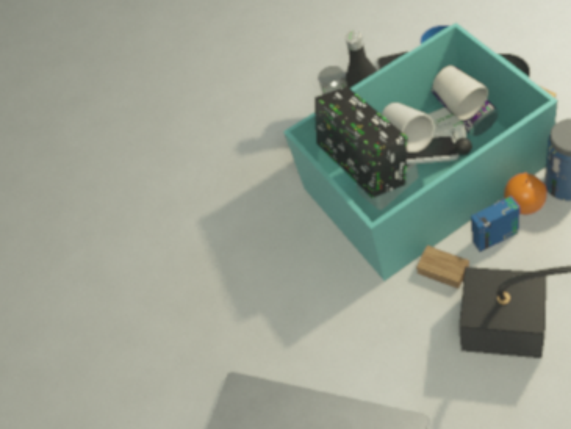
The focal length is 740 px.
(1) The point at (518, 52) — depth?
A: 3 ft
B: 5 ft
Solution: B
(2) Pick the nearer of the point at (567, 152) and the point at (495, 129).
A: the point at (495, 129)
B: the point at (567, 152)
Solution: B
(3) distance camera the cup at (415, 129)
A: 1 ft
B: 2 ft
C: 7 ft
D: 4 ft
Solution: D
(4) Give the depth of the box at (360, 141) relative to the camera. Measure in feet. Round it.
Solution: 4 ft
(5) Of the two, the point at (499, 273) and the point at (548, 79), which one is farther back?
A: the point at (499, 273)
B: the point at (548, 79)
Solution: B
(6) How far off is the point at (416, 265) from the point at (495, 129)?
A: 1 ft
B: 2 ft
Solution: A
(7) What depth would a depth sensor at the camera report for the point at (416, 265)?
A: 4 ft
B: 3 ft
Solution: A
